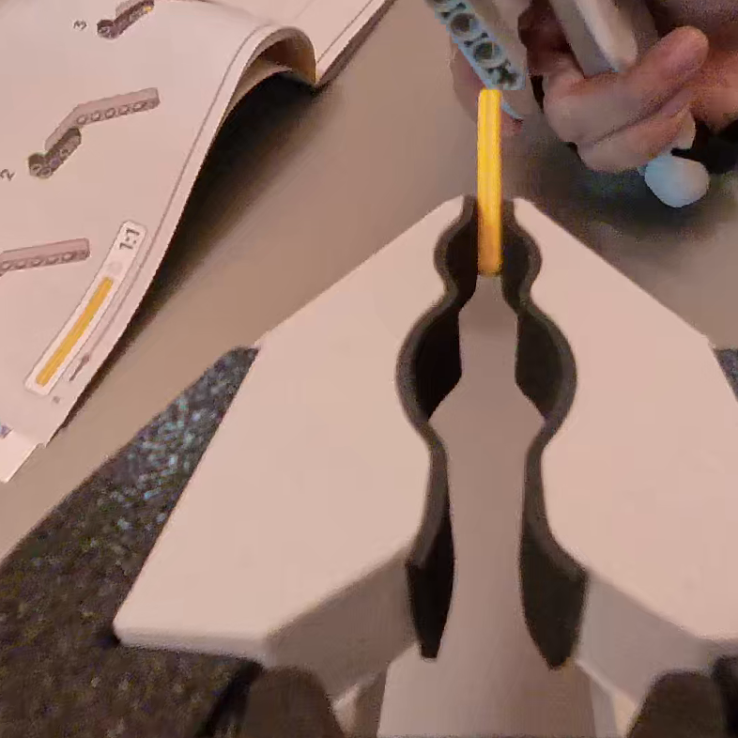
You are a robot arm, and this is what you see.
the camera and the manual near 19,196 more than 0.67 meters apart?
A: Yes
B: No
-> B
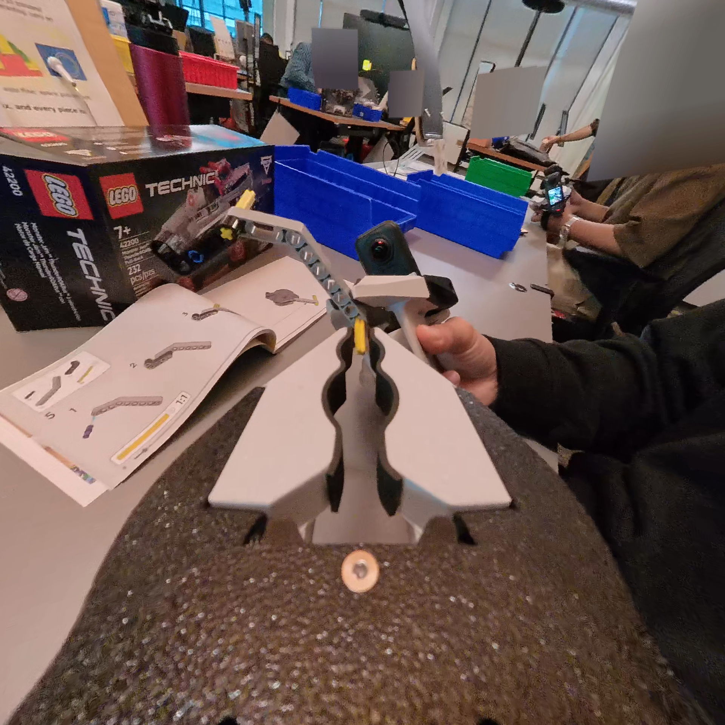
the camera and the grey table near 490,282 more than 0.3 meters apart?
A: Yes
B: No
-> A
